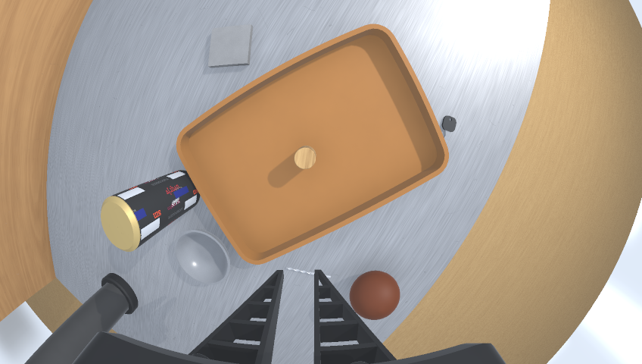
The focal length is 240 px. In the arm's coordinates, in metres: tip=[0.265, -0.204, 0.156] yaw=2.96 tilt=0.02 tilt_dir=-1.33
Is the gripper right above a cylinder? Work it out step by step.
Cylinder: pixel (305, 157)
Spot straight below the gripper: (310, 185)
Offset right in the image ≈ -0.003 m
Offset up in the image ≈ 0.037 m
Image right, in the arm's axes = (cos(yaw), sin(yaw)) = (cos(2.96), sin(2.96)) = (-0.984, 0.181)
Image up, in the arm's axes = (-sin(yaw), cos(yaw)) = (-0.181, -0.984)
Move = offset right × image right + offset up × image up = -0.003 × (-0.984, 0.181) + 0.037 × (-0.181, -0.984) = (-0.004, -0.037) m
Target = tip + move = (0.265, -0.204) + (-0.004, -0.037) = (0.261, -0.241) m
Length of the move = √((-0.004)² + (-0.037)²) = 0.037 m
Lined up (within 0.02 m)? 0.037 ≥ 0.02, so no
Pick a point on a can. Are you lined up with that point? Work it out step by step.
Can: pixel (147, 208)
Spot straight below the gripper: (310, 185)
Offset right in the image ≈ -0.144 m
Offset up in the image ≈ 0.007 m (measured parallel to the ground, though from here the point appears below the landing spot)
Image right, in the arm's axes = (cos(yaw), sin(yaw)) = (cos(2.96), sin(2.96)) = (-0.984, 0.181)
Image up, in the arm's axes = (-sin(yaw), cos(yaw)) = (-0.181, -0.984)
Move = offset right × image right + offset up × image up = -0.144 × (-0.984, 0.181) + 0.007 × (-0.181, -0.984) = (0.140, -0.033) m
Target = tip + move = (0.265, -0.204) + (0.140, -0.033) = (0.405, -0.237) m
Length of the move = √(0.140² + (-0.033)²) = 0.144 m
Lined up (within 0.02 m)? 0.144 ≥ 0.02, so no
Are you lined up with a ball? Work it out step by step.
Ball: pixel (375, 295)
Spot straight below the gripper: (310, 185)
Offset right in the image ≈ 0.072 m
Offset up in the image ≈ -0.122 m
Image right, in the arm's axes = (cos(yaw), sin(yaw)) = (cos(2.96), sin(2.96)) = (-0.984, 0.181)
Image up, in the arm's axes = (-sin(yaw), cos(yaw)) = (-0.181, -0.984)
Move = offset right × image right + offset up × image up = 0.072 × (-0.984, 0.181) + (-0.122) × (-0.181, -0.984) = (-0.049, 0.133) m
Target = tip + move = (0.265, -0.204) + (-0.049, 0.133) = (0.216, -0.071) m
Length of the move = √((-0.049)² + 0.133²) = 0.142 m
Lined up (within 0.02 m)? 0.142 ≥ 0.02, so no
